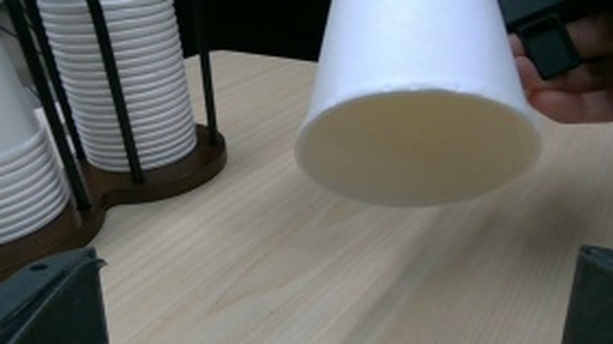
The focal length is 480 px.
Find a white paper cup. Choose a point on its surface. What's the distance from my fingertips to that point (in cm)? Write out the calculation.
Where the fingertips would meet: at (337, 258), depth ≈ 11.4 cm
White paper cup: at (417, 138), depth ≈ 14.5 cm
Forward = object depth - fingertip depth = 14.5 - 11.4 = 3.1 cm
Right of the fingertips ≈ 2.7 cm
Down from the fingertips ≈ -3.5 cm
Distance = sqrt(forward^2 + right^2 + down^2) = sqrt(3.1^2 + 2.7^2 + (-3.5)^2) = 5.4 cm
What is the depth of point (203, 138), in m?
0.337
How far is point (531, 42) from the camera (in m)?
0.209
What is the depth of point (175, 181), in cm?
29.1
